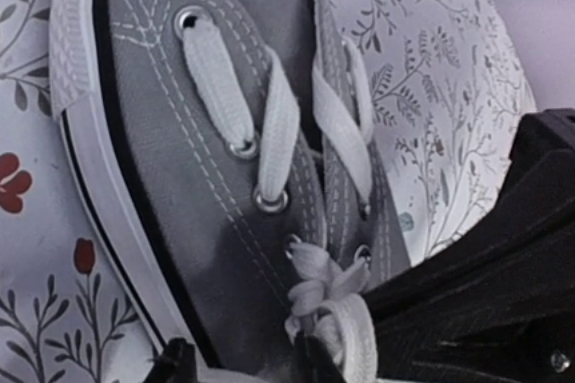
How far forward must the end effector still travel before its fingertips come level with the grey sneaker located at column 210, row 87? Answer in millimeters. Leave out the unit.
39
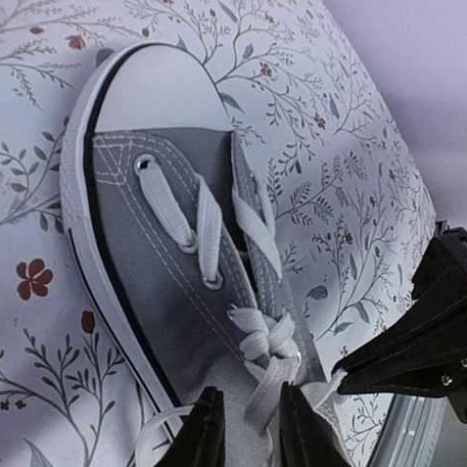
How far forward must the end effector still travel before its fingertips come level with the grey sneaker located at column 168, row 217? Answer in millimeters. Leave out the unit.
45
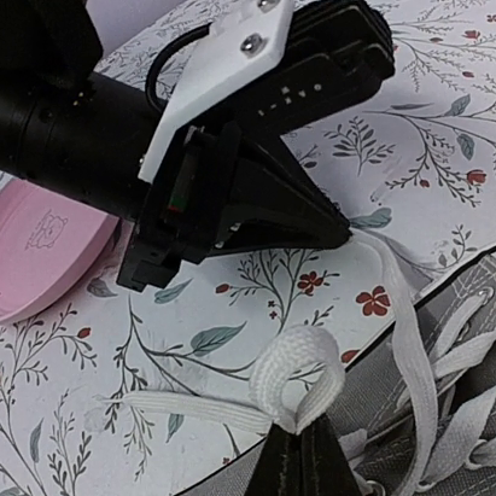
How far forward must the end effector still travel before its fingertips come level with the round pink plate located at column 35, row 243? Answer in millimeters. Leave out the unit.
201
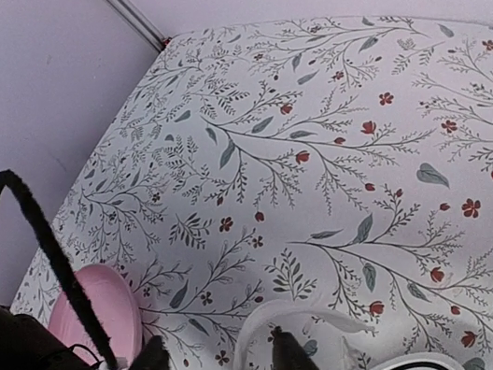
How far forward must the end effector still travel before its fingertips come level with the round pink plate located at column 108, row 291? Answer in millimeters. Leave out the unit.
216
